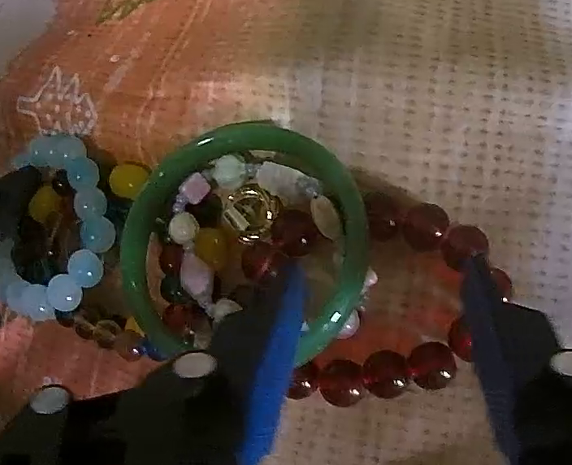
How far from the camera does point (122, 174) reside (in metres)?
0.163

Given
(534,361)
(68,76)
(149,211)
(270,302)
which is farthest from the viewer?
(68,76)

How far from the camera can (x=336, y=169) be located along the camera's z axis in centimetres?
13.2

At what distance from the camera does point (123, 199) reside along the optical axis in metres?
0.164

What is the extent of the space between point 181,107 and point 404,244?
8.1 cm

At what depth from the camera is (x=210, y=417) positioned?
73 millimetres

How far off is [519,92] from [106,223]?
13.1 cm

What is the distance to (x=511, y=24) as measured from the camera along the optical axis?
0.137m

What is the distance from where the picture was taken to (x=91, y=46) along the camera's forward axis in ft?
0.592

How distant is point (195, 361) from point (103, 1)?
169 mm

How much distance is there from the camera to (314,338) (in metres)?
0.126

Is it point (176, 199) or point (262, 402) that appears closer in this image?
point (262, 402)

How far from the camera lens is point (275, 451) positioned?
5.42 inches

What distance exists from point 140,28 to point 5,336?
0.128 metres

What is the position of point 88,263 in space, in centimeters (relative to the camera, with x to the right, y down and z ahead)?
(-6.1, 1.1, 14.7)

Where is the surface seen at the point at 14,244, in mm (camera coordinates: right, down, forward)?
(-105, 8, 172)

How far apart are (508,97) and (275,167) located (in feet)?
0.232

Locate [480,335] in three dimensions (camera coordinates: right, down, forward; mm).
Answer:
(37, 21, 93)

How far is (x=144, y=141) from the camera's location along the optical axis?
0.526 ft

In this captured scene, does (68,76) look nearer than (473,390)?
No

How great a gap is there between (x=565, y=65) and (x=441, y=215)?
60 millimetres

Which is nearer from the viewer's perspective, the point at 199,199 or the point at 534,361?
the point at 534,361

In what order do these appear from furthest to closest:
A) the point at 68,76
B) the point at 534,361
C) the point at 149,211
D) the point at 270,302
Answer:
1. the point at 68,76
2. the point at 149,211
3. the point at 270,302
4. the point at 534,361
